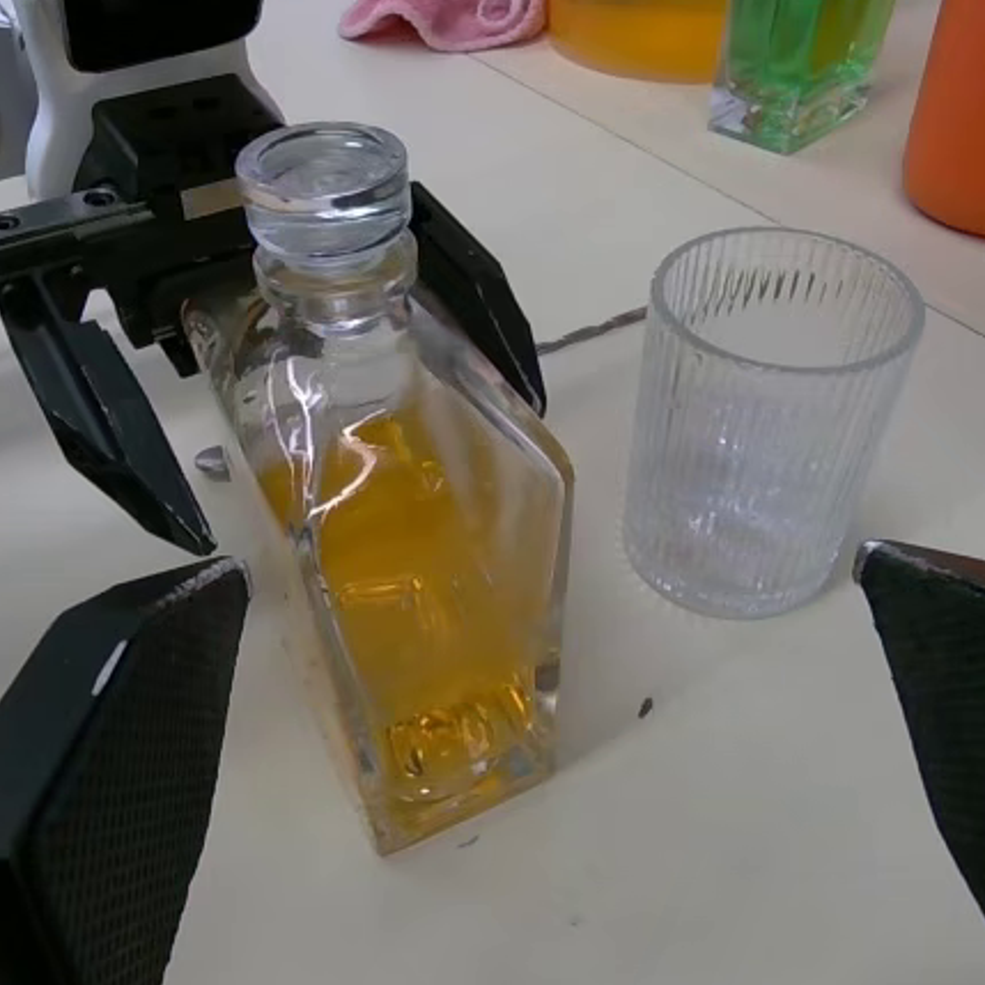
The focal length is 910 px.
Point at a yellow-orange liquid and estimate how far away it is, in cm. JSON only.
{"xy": [409, 520], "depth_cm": 16.1}
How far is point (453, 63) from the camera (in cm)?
58.2
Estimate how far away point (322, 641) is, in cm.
17.0
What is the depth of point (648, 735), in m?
0.25
